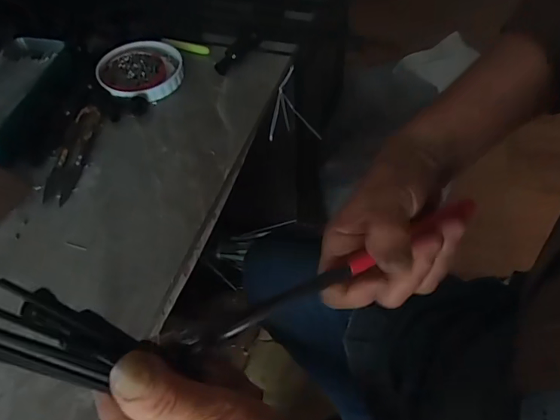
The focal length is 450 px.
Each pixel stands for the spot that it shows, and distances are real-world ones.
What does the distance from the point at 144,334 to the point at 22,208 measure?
0.17 meters

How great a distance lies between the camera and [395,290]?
27.2cm

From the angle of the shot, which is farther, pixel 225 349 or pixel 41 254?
pixel 225 349

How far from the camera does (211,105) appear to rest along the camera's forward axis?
18.73 inches

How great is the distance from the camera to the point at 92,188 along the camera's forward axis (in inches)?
16.35

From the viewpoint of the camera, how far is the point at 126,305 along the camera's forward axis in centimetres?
34.6

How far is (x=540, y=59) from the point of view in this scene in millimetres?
323

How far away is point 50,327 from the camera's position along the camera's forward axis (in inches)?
7.71

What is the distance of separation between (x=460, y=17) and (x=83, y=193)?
0.81m

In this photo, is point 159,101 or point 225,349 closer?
point 159,101

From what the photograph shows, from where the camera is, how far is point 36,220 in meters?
0.40

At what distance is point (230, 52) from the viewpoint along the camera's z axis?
0.52m

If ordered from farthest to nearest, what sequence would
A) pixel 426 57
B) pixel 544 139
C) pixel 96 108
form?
pixel 426 57
pixel 96 108
pixel 544 139

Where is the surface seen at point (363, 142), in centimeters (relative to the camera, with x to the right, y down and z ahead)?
(19.1, -15.4, 102.8)

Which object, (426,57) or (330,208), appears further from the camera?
(330,208)

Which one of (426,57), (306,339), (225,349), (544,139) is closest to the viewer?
(544,139)

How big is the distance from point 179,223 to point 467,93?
0.25 m

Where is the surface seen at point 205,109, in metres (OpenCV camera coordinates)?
(-0.077, -0.104, 0.472)

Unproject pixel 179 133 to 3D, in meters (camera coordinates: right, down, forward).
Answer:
(-0.099, -0.076, 0.452)

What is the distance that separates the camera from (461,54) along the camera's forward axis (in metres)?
0.80

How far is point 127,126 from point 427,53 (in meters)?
0.57

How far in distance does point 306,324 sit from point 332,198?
572mm

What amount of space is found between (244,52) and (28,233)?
29.5cm
